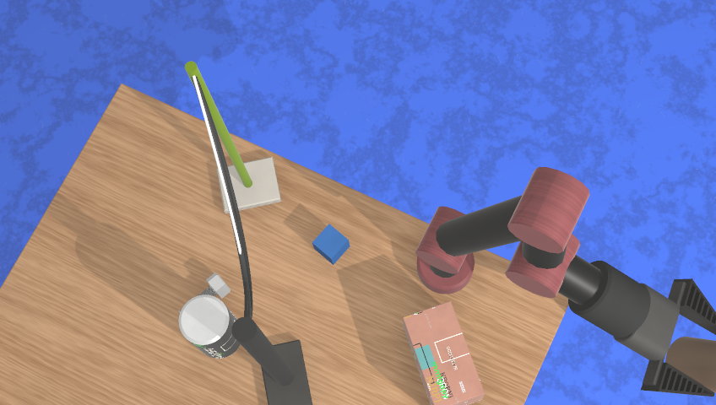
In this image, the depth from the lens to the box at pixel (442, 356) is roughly 142 cm.
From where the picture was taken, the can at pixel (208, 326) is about 140 cm away.
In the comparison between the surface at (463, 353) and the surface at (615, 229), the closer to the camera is the surface at (463, 353).
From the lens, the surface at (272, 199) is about 156 cm away.
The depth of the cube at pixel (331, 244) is 151 cm.
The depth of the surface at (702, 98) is 241 cm.
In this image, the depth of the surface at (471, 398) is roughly 141 cm.
